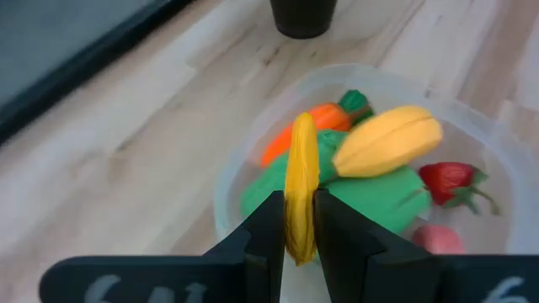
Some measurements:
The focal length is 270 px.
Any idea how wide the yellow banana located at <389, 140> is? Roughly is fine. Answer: 3 cm
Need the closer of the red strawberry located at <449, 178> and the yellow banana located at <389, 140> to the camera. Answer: The yellow banana
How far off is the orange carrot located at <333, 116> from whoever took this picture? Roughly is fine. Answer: 19 cm
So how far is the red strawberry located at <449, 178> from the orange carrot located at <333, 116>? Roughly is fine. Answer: 8 cm
